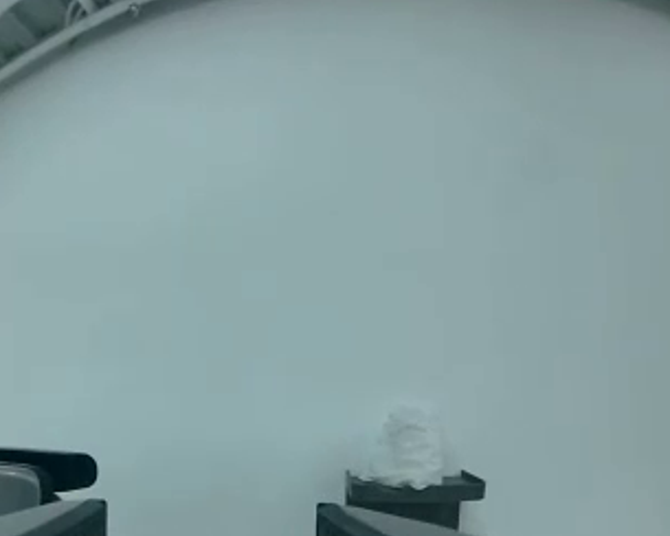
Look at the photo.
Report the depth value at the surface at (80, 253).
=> Approximately 0.638 metres.
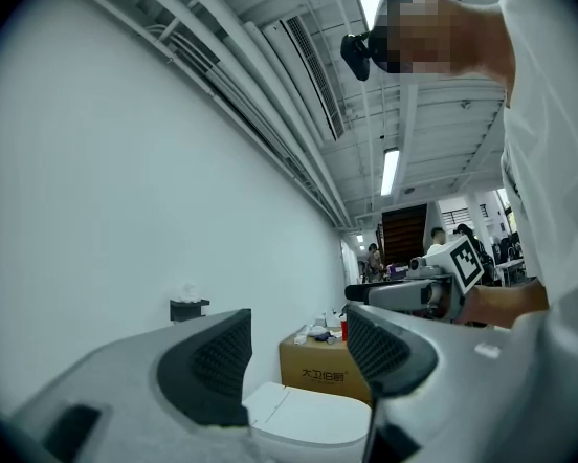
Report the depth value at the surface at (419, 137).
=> Approximately 1.797 metres.
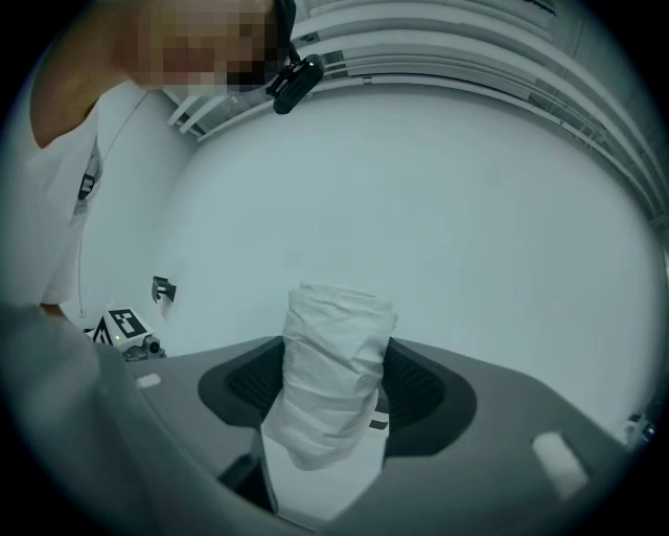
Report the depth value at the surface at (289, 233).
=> Approximately 0.567 metres.
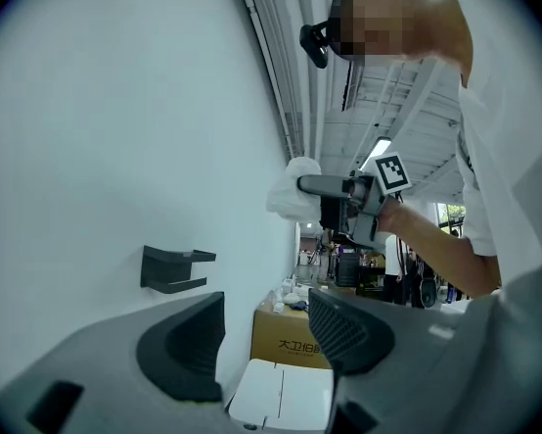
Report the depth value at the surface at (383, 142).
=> Approximately 1.716 metres.
